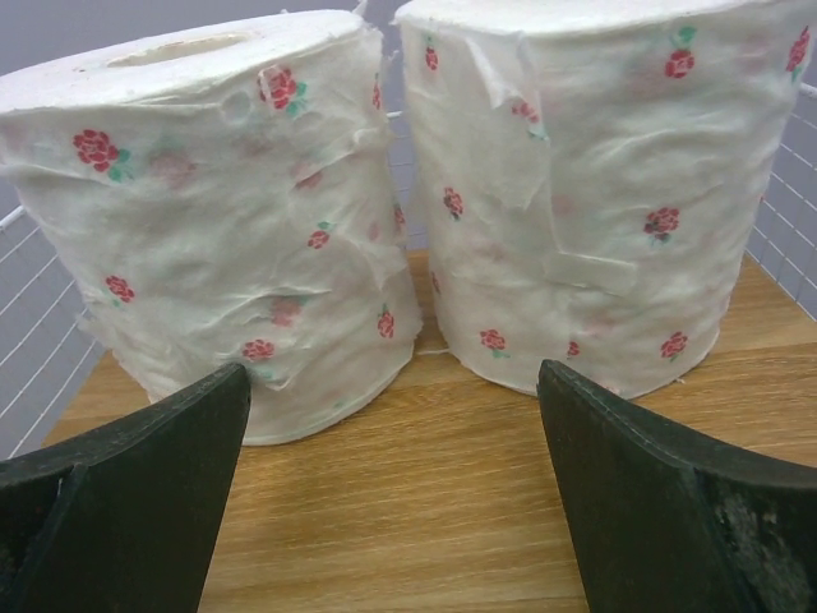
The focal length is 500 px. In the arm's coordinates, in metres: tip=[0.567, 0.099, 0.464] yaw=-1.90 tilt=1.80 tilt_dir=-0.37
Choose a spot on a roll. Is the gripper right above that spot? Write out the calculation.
Roll: at (199, 171)
Where the gripper would land: (408, 436)
Offset right in the image ≈ -0.031 m
Offset up in the image ≈ 0.001 m
Image right, in the arm's axes = (cos(yaw), sin(yaw)) = (cos(-1.90), sin(-1.90)) = (-0.323, -0.946)
Image up, in the arm's axes = (-sin(yaw), cos(yaw)) = (0.946, -0.323)
Move = offset right × image right + offset up × image up = -0.031 × (-0.323, -0.946) + 0.001 × (0.946, -0.323) = (0.011, 0.029) m
Target = tip + move = (0.567, 0.099) + (0.011, 0.029) = (0.578, 0.128) m
Length of the move = √(0.011² + 0.029²) = 0.031 m
Lined up (within 0.02 m)? 0.031 ≥ 0.02, so no
